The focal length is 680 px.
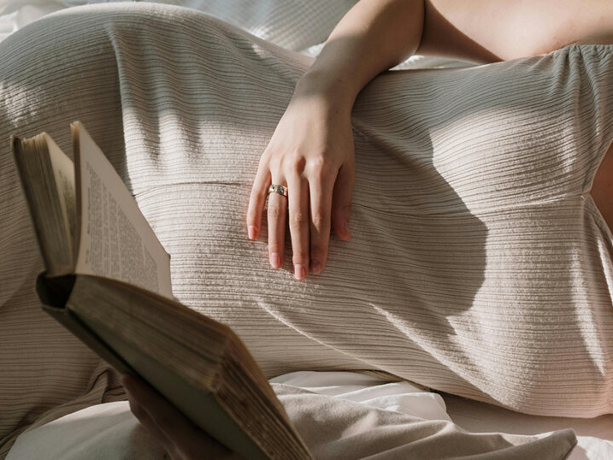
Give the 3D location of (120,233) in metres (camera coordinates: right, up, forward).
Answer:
(-0.11, 0.00, 0.41)

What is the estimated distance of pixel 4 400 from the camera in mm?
715

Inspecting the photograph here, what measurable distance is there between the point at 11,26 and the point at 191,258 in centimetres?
90

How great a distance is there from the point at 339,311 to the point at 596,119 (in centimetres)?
35

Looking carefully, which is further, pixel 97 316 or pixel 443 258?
pixel 443 258

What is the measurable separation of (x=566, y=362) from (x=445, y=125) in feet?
0.95

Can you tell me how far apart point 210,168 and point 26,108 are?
206 mm

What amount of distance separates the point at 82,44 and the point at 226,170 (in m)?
0.22

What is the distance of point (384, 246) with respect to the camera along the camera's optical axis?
2.44 ft

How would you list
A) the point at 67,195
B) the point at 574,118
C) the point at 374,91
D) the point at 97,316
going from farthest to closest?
the point at 374,91, the point at 574,118, the point at 67,195, the point at 97,316

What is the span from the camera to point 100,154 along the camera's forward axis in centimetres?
42

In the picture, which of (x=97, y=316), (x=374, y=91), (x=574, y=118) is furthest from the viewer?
(x=374, y=91)

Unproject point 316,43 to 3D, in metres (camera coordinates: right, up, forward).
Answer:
(0.02, 0.38, 1.39)

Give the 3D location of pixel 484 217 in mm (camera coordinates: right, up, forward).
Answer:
(188, 13, 724)

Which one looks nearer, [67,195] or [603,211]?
[67,195]

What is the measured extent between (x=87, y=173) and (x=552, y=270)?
20.6 inches

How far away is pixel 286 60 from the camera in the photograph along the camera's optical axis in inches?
35.3

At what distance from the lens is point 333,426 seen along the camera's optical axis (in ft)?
1.98

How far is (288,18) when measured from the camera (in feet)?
4.47

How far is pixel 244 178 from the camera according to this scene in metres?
0.74

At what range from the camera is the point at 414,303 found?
75 cm

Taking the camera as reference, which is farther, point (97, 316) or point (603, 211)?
point (603, 211)

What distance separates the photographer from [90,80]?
762mm
